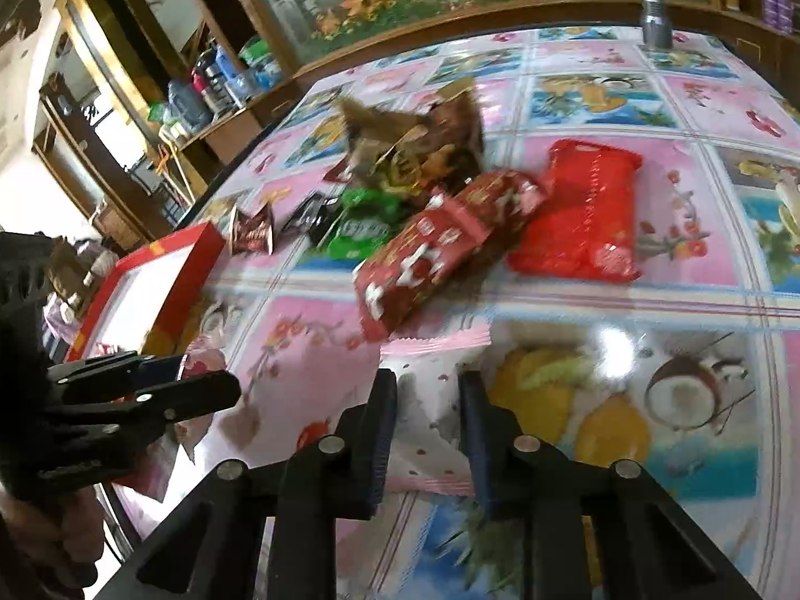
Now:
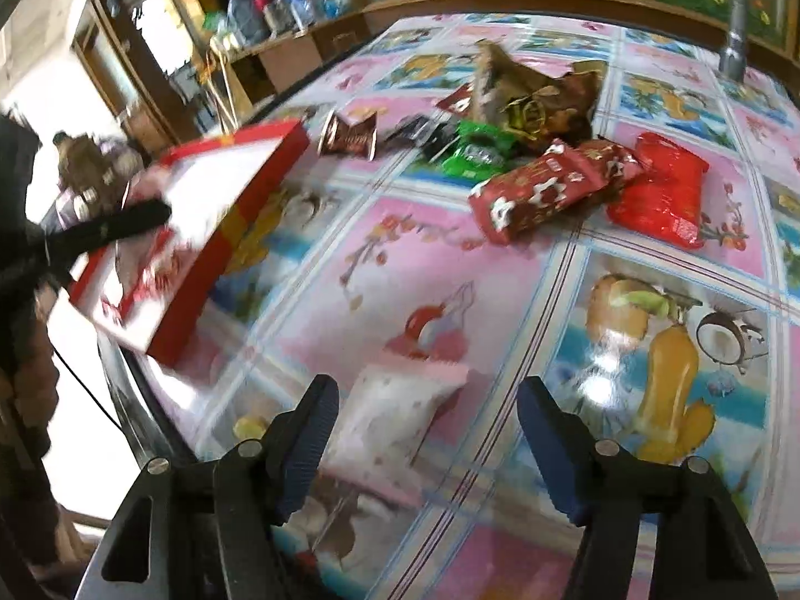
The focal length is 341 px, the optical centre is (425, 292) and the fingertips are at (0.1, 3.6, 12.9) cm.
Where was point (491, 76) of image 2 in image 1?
[349, 136]
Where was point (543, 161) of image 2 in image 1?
[415, 224]
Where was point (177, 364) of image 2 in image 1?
[138, 489]
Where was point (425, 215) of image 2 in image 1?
[313, 313]
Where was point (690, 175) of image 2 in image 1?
[617, 178]
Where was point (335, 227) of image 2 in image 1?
[238, 338]
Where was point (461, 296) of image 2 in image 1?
[345, 407]
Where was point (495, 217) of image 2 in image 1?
[369, 307]
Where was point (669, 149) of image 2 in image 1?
[589, 153]
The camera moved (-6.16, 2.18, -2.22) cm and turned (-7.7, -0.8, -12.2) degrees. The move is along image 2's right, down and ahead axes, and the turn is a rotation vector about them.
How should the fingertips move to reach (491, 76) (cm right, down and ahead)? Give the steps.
Match in image 1: (349, 136)
Lens distortion: too large to triangulate
Depth: about 18.5 cm
Right of the camera: about 4.3 cm
Down from the camera: about -14.0 cm
From the fingertips = (right, down, depth) - fingertips = (4.3, -14.0, 18.5) - (0.1, 3.6, 12.9) = (4.2, -17.6, 5.6) cm
Would the fingertips close on that exact spot? no
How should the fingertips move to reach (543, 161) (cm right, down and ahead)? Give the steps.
Match in image 1: (415, 224)
Lens distortion: too large to triangulate
Depth: about 17.7 cm
Right of the camera: about 6.8 cm
Down from the camera: about -7.5 cm
From the fingertips = (right, down, depth) - fingertips = (6.8, -7.5, 17.7) - (0.1, 3.6, 12.9) = (6.7, -11.1, 4.8) cm
Would the fingertips close on that exact spot? no
